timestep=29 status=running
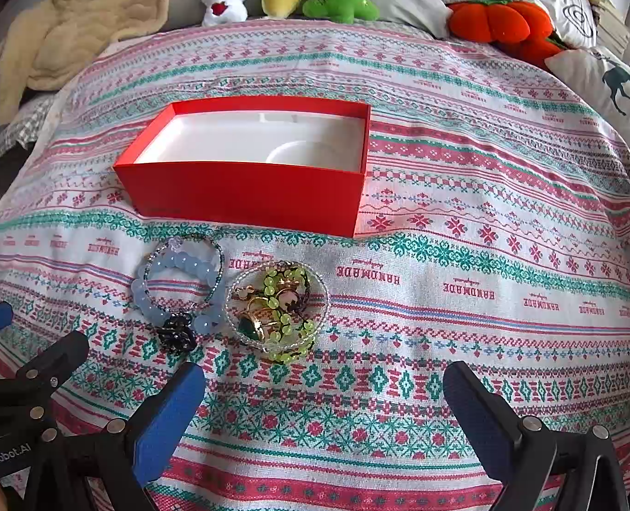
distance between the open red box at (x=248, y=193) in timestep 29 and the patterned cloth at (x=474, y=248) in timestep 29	16.2 centimetres
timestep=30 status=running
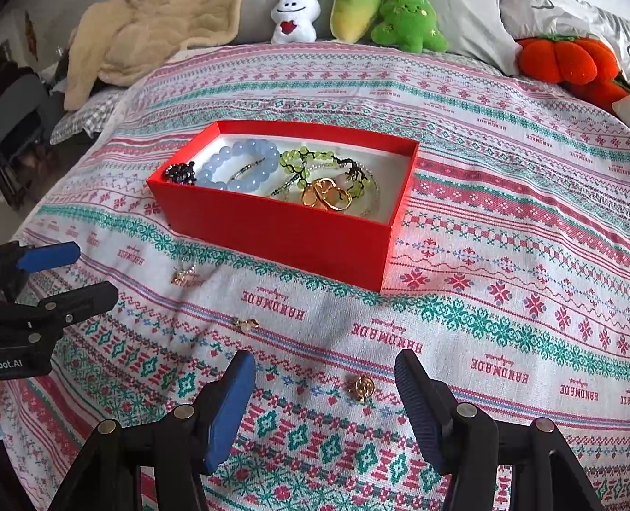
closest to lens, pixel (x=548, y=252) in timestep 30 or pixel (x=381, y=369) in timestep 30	pixel (x=381, y=369) in timestep 30
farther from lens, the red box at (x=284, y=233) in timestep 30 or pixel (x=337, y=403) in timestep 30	the red box at (x=284, y=233) in timestep 30
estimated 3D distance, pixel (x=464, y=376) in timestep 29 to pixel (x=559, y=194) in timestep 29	28.7 centimetres
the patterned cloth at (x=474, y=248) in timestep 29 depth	18.5 centimetres
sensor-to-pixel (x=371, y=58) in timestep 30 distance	36.1 centimetres
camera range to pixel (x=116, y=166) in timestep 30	29.0 centimetres
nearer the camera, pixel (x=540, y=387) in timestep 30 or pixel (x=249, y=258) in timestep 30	pixel (x=540, y=387) in timestep 30
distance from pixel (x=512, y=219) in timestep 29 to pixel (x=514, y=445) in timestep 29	21.5 centimetres
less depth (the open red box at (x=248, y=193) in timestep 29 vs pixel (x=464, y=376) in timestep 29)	pixel (x=464, y=376) in timestep 29
